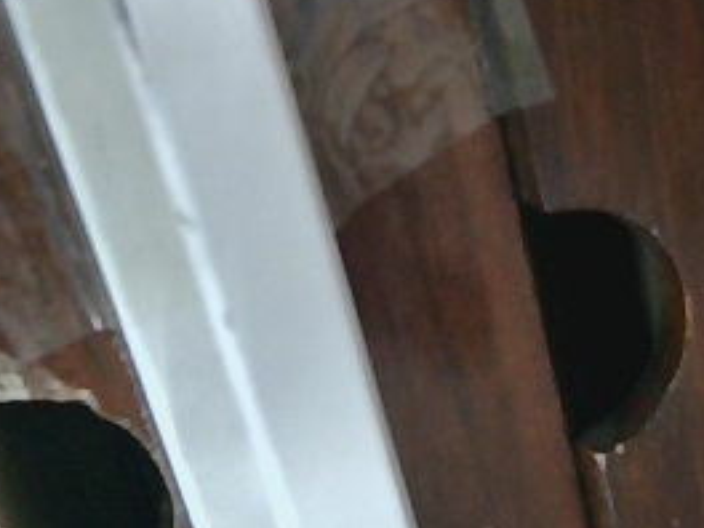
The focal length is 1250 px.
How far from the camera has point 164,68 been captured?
0.12 metres

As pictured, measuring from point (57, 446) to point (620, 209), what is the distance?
81mm

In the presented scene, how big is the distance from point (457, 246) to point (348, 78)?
1.06 inches

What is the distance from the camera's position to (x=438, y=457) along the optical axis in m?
0.17

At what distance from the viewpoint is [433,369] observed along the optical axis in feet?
0.55

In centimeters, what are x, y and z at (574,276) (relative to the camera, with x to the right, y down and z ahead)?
(3.1, 0.2, 17.4)

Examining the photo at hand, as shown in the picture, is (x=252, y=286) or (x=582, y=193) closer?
(x=252, y=286)

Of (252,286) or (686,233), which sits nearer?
(252,286)

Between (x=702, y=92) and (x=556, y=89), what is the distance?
0.85 inches

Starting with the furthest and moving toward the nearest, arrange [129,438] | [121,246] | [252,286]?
[129,438]
[121,246]
[252,286]

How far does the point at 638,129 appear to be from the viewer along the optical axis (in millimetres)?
166

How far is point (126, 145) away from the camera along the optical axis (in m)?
0.14

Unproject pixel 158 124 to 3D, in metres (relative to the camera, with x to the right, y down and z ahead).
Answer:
(-0.018, -0.013, 0.118)

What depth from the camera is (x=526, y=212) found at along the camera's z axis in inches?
6.52

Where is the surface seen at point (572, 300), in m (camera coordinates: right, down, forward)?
(0.031, 0.005, 0.175)

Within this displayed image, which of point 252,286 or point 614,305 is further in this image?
point 614,305

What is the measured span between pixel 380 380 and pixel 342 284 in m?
0.04

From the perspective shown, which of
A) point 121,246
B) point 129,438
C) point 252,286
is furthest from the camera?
point 129,438

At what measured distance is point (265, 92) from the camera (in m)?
0.12

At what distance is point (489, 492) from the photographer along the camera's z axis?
0.577 ft

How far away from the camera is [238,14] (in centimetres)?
11.7
